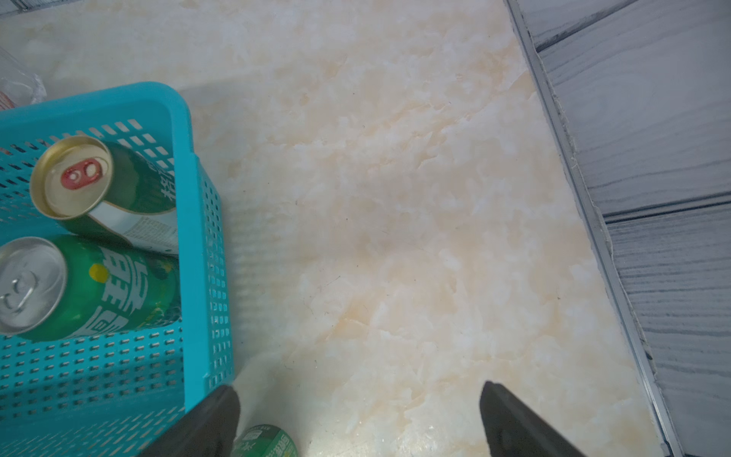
1. What left-right and up-down translation of the end effector aligns it with the basket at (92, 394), leaving depth alone?
A: 26.0 centimeters left and 14.5 centimeters down
B: 26.0 centimeters right and 14.5 centimeters up
C: 26.0 centimeters right and 14.5 centimeters down
D: 26.0 centimeters left and 14.5 centimeters up
A
2. Give the along-axis distance from the fingertip plane to the green can at (77, 288).
A: 6.1 centimeters
B: 12.0 centimeters
C: 3.1 centimeters
A
3. Relative to the hand, does the green can at (77, 288) fall on the left or right?
A: left
B: right
A
4. If the hand keeps moving straight where it points, how far until the fingertips are level with the basket?
A: 9.4 centimeters
B: 6.5 centimeters
A
